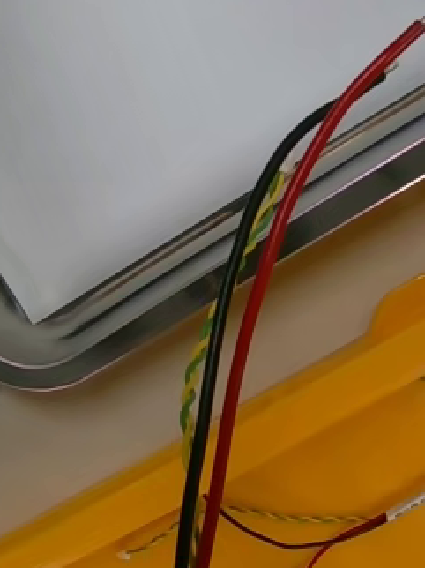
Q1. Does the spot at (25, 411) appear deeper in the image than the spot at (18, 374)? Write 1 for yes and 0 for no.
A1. 1

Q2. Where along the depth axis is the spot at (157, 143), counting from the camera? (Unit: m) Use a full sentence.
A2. The depth of the spot at (157, 143) is 0.266 meters.

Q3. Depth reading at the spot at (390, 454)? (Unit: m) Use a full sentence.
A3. The picture puts the spot at (390, 454) at a depth of 0.291 meters.

